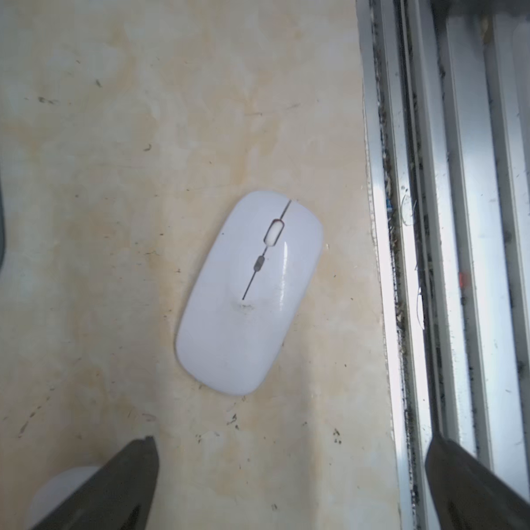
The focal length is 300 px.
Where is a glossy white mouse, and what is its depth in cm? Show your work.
Position in the image: (251, 293)
Endpoints: (206, 385), (290, 199)
Size in pixels = √((290 - 206)² + (385 - 199)²) = 204 px
True size ≈ 11.3 cm
Distance from the camera = focal length · true size / size in pixels = 300 · 11.3 / 204 = 16.6 cm
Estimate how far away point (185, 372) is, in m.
0.17
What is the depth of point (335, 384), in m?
0.17
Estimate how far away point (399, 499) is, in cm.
17.1
